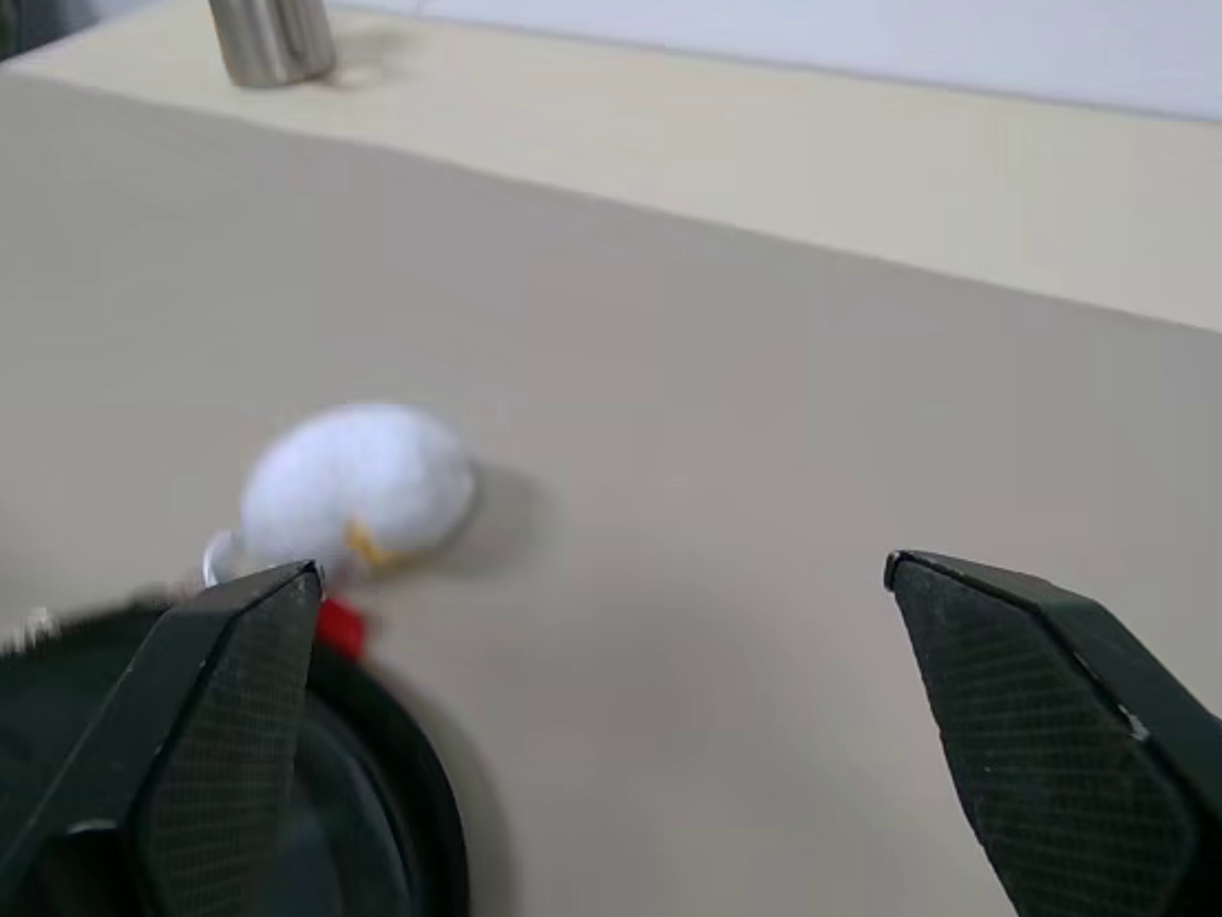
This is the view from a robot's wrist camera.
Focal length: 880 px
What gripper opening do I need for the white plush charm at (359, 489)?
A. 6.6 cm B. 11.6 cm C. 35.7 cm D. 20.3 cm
A. 6.6 cm
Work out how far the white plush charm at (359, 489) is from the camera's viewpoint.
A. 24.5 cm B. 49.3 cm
A. 24.5 cm
